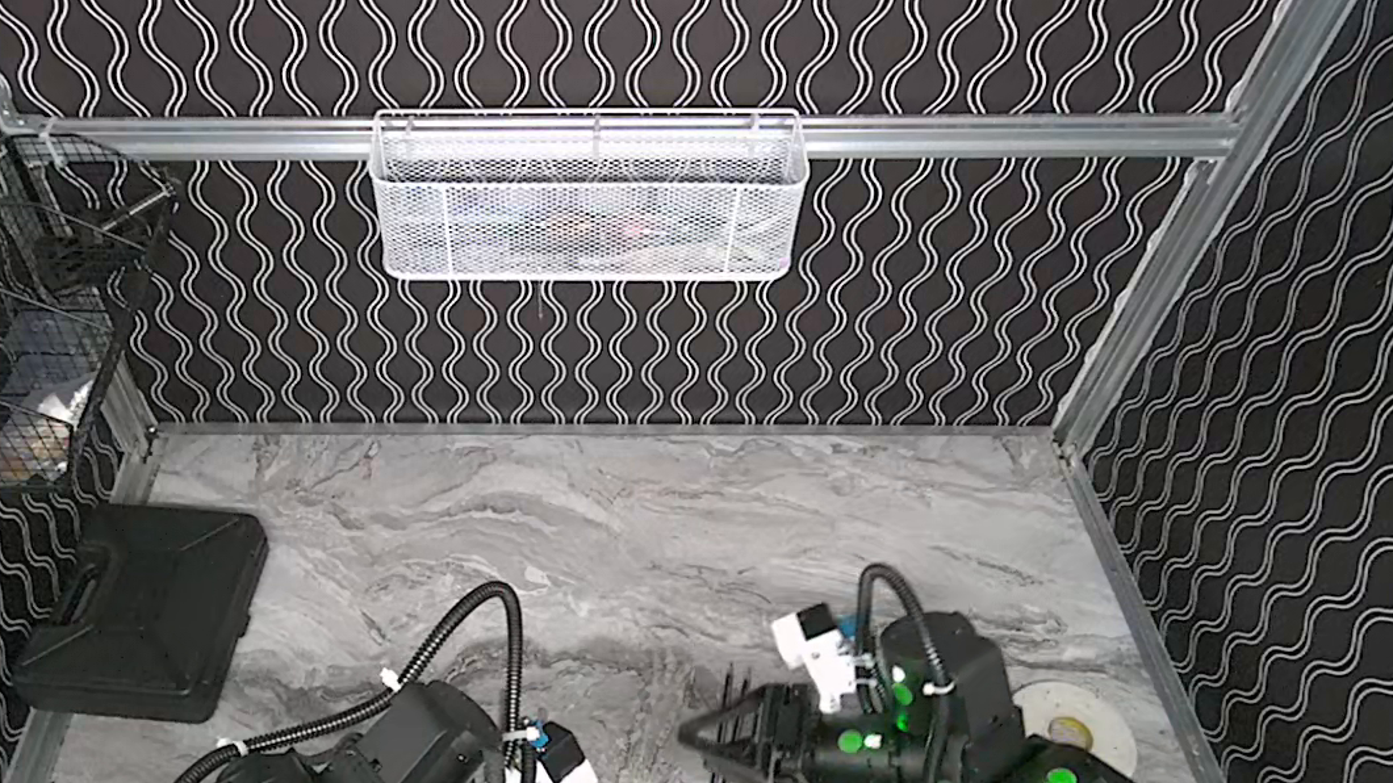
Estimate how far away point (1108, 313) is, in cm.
113.2
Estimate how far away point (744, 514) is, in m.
1.153
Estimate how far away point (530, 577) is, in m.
1.095
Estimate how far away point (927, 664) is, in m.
0.567
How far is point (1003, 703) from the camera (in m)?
0.588
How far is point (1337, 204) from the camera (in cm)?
85.0
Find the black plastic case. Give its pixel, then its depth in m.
(162, 594), 1.005 m
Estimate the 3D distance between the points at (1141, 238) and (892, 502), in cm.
38.0
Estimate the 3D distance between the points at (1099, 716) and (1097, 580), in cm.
19.0
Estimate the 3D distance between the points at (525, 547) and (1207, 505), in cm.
72.3
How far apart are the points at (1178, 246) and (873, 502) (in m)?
0.405
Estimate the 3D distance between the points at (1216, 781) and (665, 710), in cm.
56.4
